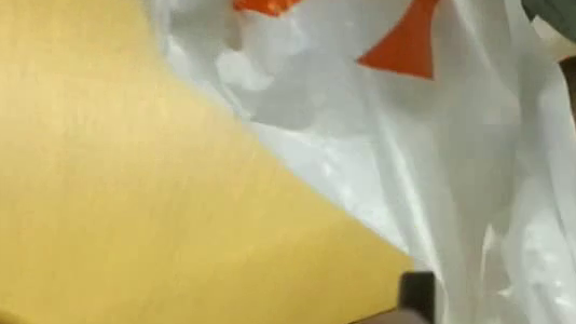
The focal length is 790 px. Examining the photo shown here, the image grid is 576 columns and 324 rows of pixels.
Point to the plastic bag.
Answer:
(474,105)

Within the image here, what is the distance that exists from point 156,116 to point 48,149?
0.063 meters

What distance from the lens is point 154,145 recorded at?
0.491 meters

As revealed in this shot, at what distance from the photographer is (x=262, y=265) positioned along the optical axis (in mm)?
613

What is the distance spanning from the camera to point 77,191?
1.680 feet

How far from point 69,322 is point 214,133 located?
8.89 inches

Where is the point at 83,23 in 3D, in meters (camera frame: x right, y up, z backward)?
(-0.096, 0.067, -0.414)

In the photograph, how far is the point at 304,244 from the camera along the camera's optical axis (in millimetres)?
603

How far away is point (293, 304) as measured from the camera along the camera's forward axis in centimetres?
66.9

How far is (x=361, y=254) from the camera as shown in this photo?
629 mm

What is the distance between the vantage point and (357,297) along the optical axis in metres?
0.678

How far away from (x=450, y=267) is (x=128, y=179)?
379mm

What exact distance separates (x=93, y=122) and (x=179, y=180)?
7.3cm

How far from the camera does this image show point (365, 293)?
0.677m

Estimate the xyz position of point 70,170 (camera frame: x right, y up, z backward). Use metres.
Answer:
(-0.124, -0.006, -0.495)
